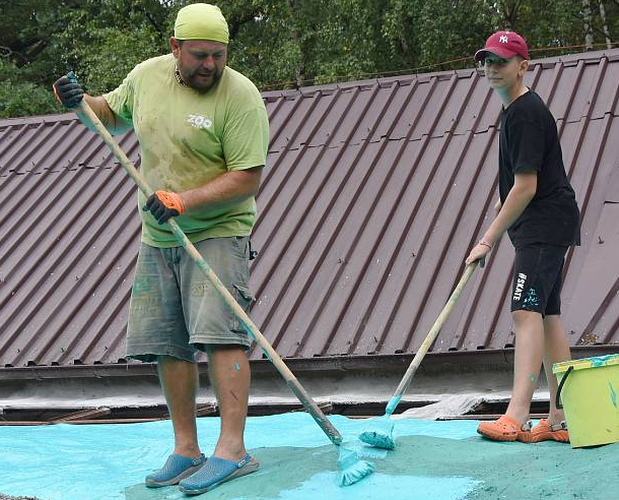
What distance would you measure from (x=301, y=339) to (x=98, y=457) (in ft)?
8.24

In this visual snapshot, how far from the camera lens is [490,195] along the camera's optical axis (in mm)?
7547

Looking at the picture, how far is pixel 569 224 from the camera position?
170 inches

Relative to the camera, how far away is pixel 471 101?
28.2 feet

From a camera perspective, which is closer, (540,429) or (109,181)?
(540,429)

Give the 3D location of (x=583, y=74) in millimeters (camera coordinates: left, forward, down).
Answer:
(-2253, 8367, -1437)

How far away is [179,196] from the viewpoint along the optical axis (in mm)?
3849

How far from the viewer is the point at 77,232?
8736 millimetres

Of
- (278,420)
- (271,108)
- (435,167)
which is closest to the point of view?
(278,420)

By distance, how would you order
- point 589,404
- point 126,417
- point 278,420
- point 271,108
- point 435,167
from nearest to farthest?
1. point 589,404
2. point 278,420
3. point 126,417
4. point 435,167
5. point 271,108

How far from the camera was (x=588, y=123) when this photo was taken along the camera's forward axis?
307 inches

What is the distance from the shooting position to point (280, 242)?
799 centimetres

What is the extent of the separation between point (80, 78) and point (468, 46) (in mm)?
9202

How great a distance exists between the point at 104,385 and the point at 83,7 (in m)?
19.2

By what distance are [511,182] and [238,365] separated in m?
1.47

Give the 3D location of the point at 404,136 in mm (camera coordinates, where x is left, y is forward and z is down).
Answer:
(-793, 8507, -946)

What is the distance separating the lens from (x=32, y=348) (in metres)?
7.72

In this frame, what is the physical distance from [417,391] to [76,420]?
2.20 m

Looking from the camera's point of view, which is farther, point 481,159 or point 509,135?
point 481,159

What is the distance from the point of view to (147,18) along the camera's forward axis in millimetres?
22296

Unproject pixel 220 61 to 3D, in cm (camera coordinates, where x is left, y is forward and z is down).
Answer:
(35, 397, -73)

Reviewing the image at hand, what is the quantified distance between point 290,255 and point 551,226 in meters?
3.74

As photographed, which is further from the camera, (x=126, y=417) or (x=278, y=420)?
(x=126, y=417)
